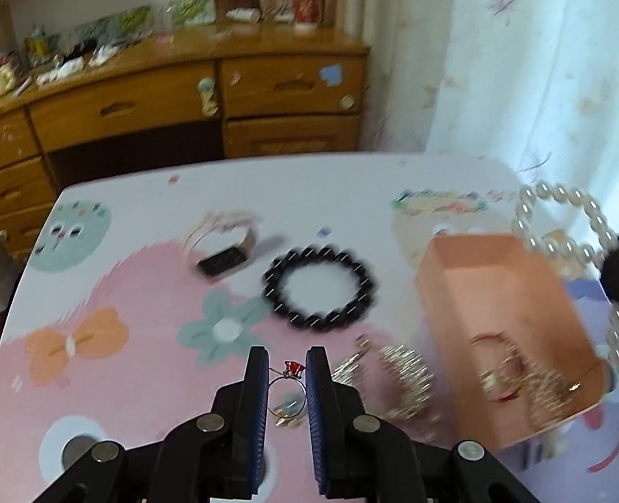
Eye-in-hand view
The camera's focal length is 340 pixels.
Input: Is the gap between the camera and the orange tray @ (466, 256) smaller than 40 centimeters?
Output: Yes
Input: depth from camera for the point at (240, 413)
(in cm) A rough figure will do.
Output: 8 centimeters
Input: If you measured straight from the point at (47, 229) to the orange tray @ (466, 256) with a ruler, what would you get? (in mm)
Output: 464 millimeters
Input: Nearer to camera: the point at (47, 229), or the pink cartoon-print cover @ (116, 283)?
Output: The pink cartoon-print cover @ (116, 283)
